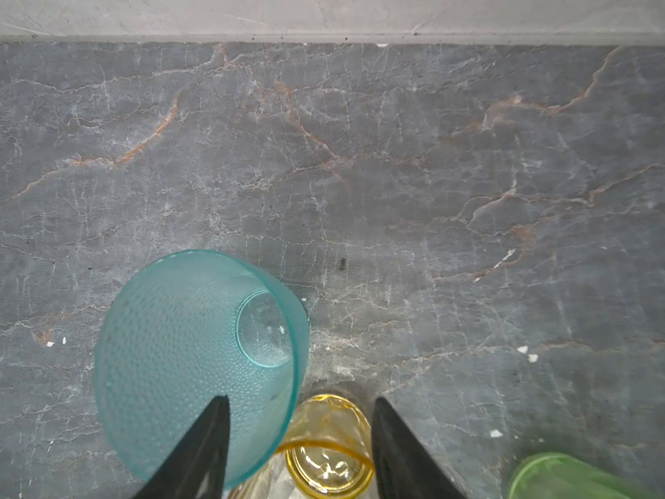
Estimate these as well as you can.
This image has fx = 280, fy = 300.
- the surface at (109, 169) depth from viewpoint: 0.231 m
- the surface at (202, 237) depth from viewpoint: 0.219 m
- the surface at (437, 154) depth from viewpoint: 0.220 m
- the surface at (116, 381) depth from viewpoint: 0.099 m
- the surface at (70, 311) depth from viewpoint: 0.215 m
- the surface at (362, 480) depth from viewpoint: 0.190 m
